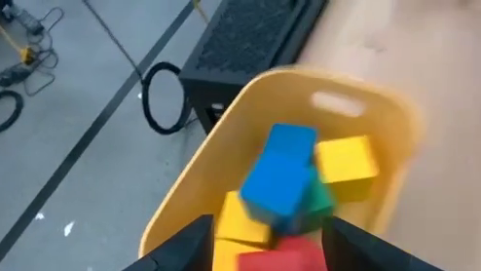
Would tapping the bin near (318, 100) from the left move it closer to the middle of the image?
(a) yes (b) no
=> (b) no
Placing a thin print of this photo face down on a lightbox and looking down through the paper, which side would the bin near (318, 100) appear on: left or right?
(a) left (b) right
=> (a) left
